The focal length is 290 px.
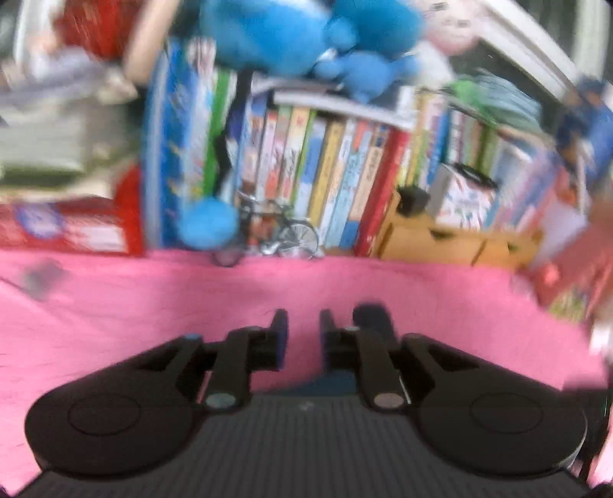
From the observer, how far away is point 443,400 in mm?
56

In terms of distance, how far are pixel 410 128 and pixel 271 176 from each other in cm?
20.8

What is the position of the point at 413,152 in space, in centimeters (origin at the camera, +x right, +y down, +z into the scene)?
(18.3, -16.3, 44.4)

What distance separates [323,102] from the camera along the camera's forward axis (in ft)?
1.090

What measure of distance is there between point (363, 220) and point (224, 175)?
229mm

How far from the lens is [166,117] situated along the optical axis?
27.6 cm

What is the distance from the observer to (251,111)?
32.3cm

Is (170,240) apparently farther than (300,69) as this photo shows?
Yes

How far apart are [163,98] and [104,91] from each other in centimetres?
7.2

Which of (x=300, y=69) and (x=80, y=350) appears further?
(x=300, y=69)

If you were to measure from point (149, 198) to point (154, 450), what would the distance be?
0.344m

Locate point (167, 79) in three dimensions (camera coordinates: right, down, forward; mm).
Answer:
(-152, -185, 247)

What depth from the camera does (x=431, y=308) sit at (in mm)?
411

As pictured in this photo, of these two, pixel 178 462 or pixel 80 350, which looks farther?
pixel 80 350

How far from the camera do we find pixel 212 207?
334mm

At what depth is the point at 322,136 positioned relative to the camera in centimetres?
38.4

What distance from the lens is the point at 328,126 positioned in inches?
14.74

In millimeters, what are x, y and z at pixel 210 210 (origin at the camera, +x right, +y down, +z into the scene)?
(-116, -45, 332)

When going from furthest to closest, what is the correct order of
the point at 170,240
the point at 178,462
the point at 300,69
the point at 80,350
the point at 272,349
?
the point at 170,240 > the point at 300,69 > the point at 80,350 > the point at 272,349 > the point at 178,462

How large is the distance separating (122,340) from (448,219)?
0.518 metres

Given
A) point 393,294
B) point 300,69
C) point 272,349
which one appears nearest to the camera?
point 272,349

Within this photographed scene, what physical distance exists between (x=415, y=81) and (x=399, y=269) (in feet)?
1.024

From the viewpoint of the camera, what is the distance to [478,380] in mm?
60
